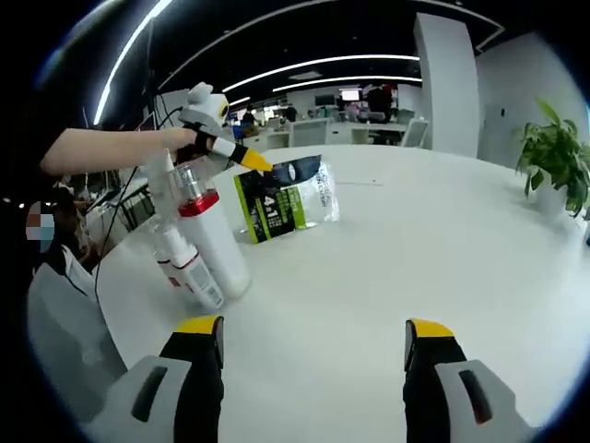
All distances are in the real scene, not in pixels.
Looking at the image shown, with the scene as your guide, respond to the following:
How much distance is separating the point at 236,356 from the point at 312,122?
1.943 m

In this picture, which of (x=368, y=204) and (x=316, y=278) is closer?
(x=316, y=278)

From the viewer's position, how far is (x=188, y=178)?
0.486ft

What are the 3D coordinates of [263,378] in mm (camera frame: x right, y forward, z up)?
(-40, 136, -135)

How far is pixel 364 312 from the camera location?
0.185 metres

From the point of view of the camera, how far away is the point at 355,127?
2107mm

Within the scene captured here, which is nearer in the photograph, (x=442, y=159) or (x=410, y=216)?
(x=410, y=216)

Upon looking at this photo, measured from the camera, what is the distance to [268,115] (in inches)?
192.70

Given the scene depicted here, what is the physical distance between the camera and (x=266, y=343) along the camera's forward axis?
0.169 m

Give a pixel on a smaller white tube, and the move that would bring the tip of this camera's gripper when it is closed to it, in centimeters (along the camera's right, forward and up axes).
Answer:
(186, 265), offset (-12.5, 2.9, 2.2)

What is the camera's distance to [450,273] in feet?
0.656

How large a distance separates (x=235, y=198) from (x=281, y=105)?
5780 mm

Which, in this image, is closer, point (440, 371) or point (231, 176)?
point (440, 371)

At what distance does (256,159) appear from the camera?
0.864 ft

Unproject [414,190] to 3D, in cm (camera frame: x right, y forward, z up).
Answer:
(25.9, 41.1, 9.6)

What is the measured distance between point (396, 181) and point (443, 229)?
231 millimetres

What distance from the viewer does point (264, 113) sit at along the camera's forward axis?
488.0 cm

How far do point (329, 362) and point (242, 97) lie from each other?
20.954 feet
